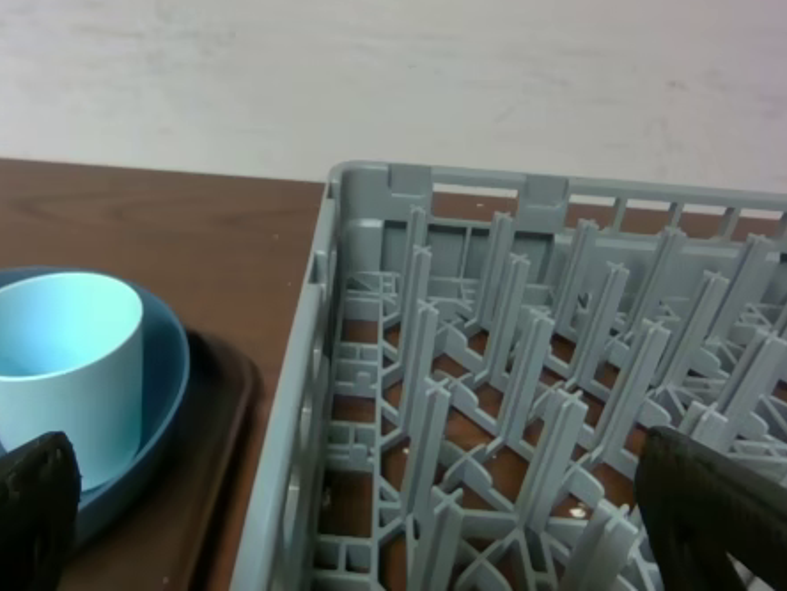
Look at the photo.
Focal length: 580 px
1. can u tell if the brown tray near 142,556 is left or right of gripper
Left, judging by the image.
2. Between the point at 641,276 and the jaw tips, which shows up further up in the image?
The point at 641,276 is further up in the image.
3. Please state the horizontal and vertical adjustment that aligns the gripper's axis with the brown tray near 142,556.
Move the gripper 8.7 centimeters left and 14.3 centimeters down.
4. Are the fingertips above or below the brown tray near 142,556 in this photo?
The fingertips appear above the brown tray near 142,556 in the photo.
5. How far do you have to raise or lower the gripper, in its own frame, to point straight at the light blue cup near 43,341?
The gripper should go 7.6 centimeters down.
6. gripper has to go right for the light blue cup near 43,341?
Nope.
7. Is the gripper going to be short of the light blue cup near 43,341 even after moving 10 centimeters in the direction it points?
Yep.
